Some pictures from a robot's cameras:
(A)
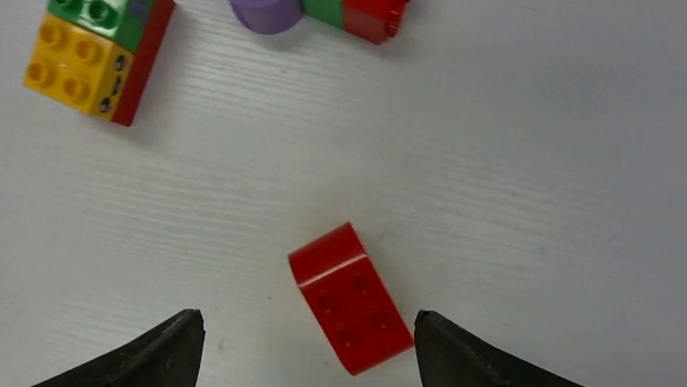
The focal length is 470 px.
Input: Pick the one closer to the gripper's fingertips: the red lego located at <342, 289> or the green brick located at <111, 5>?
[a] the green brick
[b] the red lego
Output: [b] the red lego
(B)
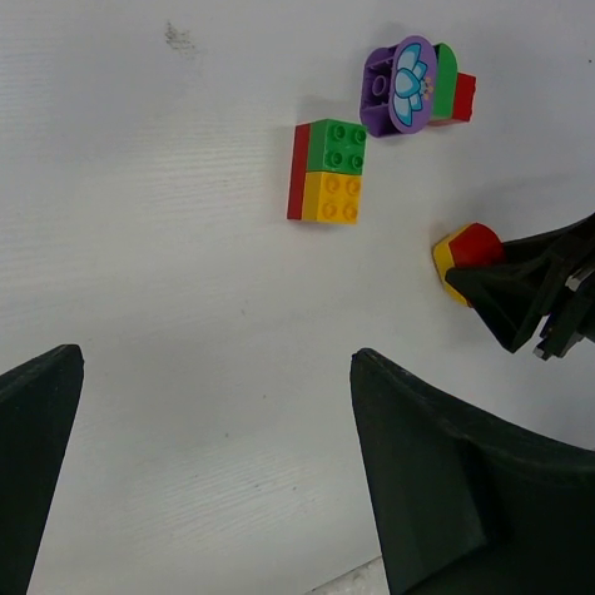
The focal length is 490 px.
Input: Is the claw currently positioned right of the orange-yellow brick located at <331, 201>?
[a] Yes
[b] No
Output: [b] No
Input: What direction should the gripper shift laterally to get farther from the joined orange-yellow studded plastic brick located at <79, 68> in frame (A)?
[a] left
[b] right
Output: [b] right
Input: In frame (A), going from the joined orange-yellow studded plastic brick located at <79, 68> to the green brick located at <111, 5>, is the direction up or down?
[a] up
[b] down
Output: [a] up
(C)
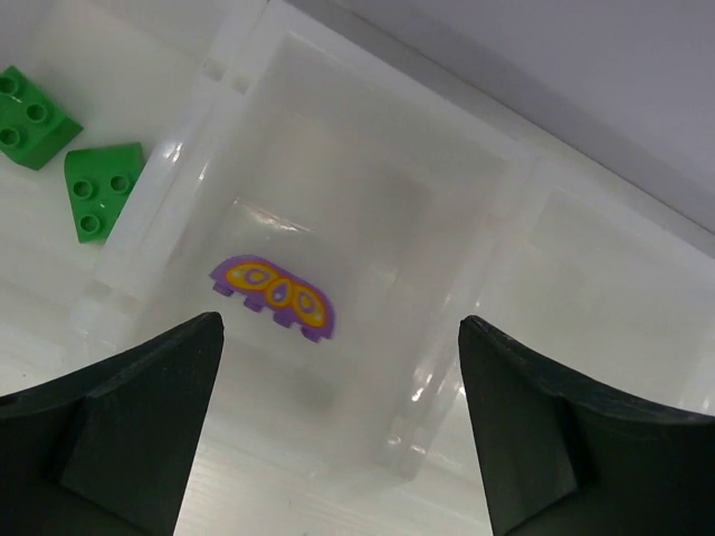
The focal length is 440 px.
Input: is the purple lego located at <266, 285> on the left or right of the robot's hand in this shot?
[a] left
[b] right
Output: [a] left
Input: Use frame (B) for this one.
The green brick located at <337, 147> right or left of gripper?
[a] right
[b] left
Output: [a] right
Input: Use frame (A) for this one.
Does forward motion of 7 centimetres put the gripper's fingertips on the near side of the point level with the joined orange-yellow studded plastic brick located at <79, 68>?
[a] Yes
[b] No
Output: [a] Yes
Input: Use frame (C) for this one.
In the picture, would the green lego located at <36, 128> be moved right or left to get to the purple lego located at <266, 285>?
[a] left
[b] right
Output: [b] right
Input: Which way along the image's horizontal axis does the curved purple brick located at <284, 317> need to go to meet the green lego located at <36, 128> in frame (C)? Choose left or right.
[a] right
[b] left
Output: [b] left
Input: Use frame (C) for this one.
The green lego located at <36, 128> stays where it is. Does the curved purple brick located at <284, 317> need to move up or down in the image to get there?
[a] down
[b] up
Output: [b] up
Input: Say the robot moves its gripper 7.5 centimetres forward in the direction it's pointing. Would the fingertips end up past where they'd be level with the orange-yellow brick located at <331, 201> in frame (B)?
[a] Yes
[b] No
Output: [b] No
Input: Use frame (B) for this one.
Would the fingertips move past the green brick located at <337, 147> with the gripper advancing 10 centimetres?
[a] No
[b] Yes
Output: [a] No
